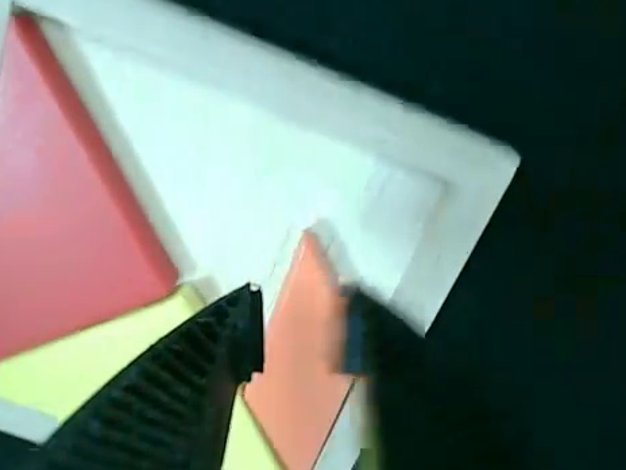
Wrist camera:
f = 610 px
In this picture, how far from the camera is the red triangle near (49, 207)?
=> Looks like 15.1 centimeters.
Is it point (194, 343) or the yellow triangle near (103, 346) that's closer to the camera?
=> That's point (194, 343).
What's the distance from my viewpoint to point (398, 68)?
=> Maybe 13.6 centimeters.
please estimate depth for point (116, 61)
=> That's 13.8 centimeters.
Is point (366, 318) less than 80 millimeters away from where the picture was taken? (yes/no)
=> No
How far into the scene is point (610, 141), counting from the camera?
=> The depth is 14.2 centimeters.
